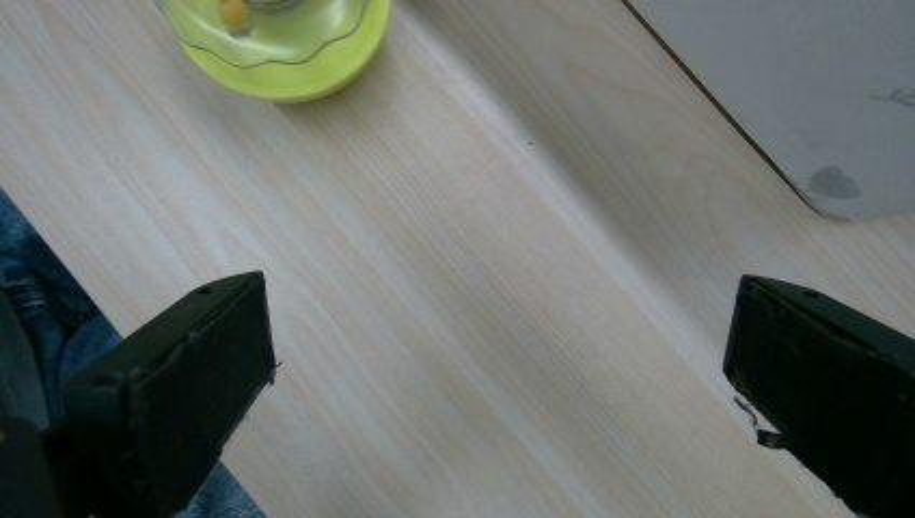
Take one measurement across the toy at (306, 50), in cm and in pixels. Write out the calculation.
Real size ~ 6.9 cm
Edges: (186, 50), (376, 50)
Apparent size = 376 - 186 = 190 px
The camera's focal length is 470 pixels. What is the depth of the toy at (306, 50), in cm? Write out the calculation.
Distance = focal length * real size / apparent size = 470 * 6.9 / 190 = 17.1 cm
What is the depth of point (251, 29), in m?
0.168
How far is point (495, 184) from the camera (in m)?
0.219
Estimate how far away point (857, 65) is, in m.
0.156
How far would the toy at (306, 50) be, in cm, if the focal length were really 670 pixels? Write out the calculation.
Distance = focal length * real size / apparent size = 670 * 6.9 / 190 = 24.3 cm
